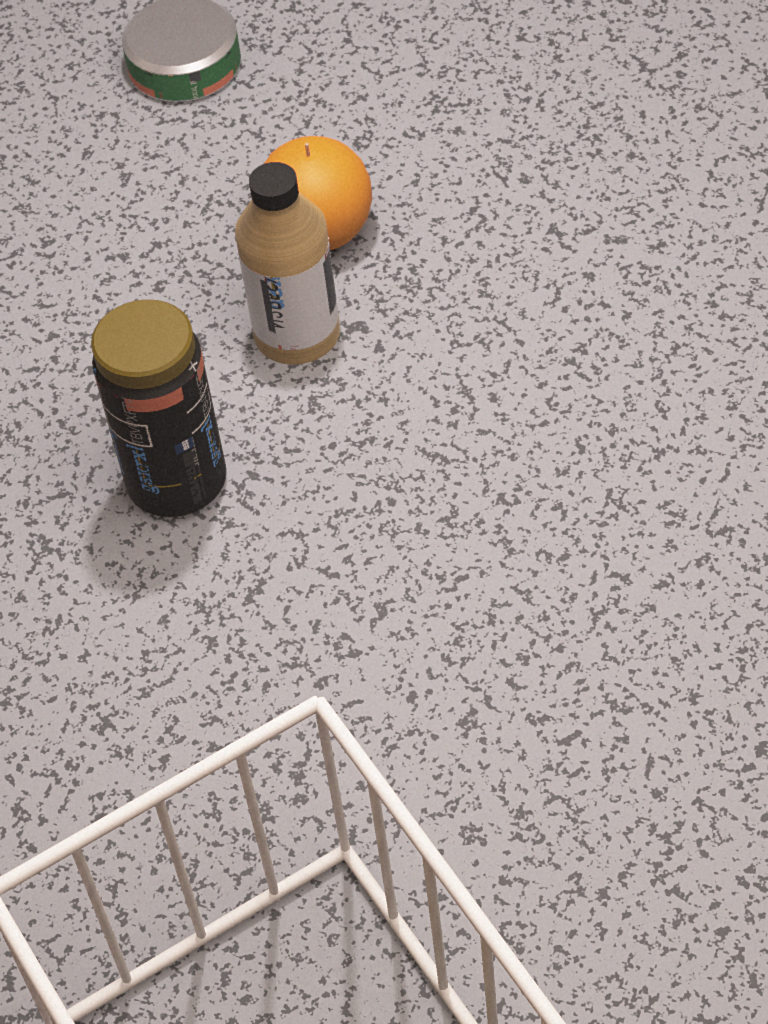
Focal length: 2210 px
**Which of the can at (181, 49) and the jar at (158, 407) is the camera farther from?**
the can

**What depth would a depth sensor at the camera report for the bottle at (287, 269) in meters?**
approx. 1.40 m

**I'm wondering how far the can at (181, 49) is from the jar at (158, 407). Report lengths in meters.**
approx. 0.41 m

